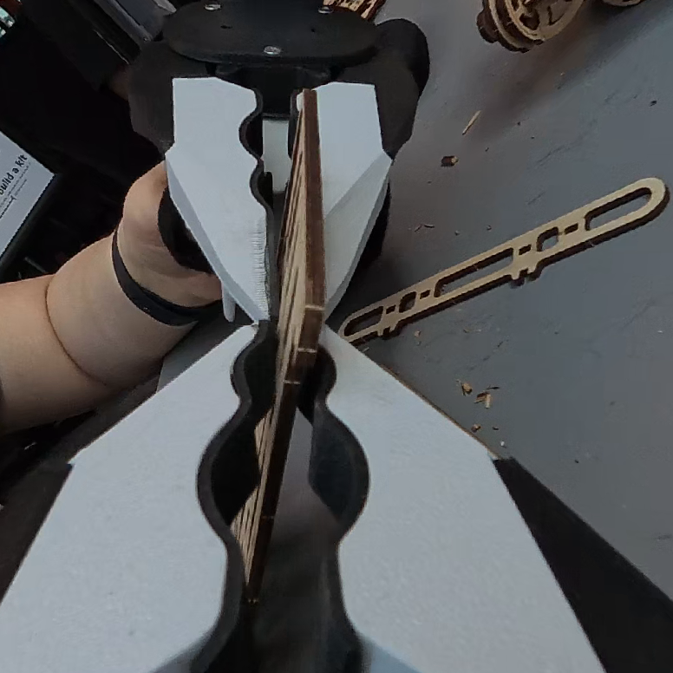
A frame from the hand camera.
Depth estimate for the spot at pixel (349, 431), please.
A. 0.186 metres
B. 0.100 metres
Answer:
B
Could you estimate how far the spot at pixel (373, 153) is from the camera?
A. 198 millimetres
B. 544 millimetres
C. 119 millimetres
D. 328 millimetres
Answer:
A
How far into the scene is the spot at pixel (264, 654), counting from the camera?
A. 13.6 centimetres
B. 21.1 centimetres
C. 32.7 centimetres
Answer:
B
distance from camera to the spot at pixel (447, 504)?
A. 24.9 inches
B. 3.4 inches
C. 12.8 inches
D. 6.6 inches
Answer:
B
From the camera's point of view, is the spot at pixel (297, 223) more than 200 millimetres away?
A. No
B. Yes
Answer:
A
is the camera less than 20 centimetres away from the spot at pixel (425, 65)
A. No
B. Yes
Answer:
A
